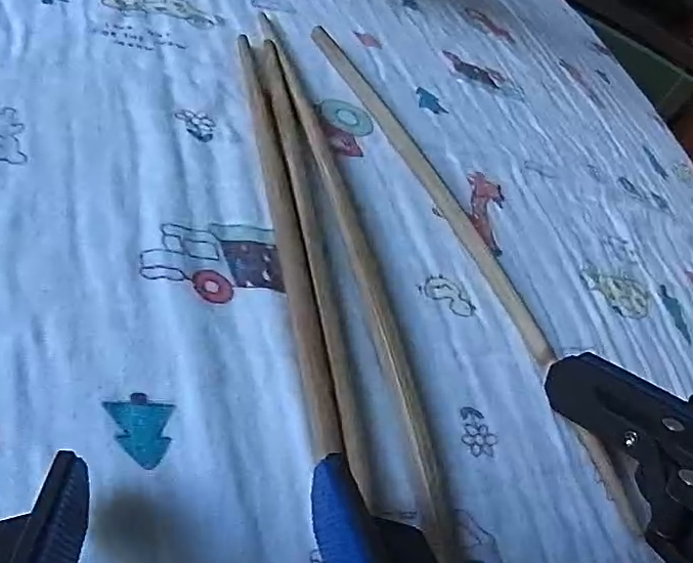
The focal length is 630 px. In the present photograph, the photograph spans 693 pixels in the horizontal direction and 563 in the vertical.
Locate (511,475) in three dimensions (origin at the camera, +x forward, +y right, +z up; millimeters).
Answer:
(178, 51, -56)

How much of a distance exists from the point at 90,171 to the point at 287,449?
0.326 ft

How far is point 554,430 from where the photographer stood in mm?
198

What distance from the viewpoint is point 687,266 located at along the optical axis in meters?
0.33

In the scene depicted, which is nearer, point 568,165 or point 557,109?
point 568,165

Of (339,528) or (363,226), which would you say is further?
(363,226)

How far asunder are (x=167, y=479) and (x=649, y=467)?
0.13 m

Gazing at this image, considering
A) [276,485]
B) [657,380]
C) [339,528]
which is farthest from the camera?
[657,380]

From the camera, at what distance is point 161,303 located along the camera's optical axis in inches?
6.26

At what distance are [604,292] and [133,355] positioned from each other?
201 mm

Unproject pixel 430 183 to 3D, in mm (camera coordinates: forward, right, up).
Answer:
(240, 33, 37)

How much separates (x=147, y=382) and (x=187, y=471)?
0.02 meters

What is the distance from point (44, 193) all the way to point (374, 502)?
0.12 metres

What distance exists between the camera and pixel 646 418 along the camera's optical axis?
17.1 centimetres

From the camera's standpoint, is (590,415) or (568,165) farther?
(568,165)

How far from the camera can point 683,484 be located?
130 mm

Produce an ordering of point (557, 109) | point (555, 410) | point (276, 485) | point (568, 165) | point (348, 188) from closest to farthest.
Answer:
point (276, 485)
point (555, 410)
point (348, 188)
point (568, 165)
point (557, 109)

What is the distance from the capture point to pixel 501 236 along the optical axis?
0.25m

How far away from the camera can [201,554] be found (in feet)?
0.41

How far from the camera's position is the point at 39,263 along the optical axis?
0.15m

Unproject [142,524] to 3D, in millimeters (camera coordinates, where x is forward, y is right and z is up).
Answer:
(124, -42, -53)

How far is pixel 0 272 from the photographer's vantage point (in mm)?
143

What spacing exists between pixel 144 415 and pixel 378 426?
62mm
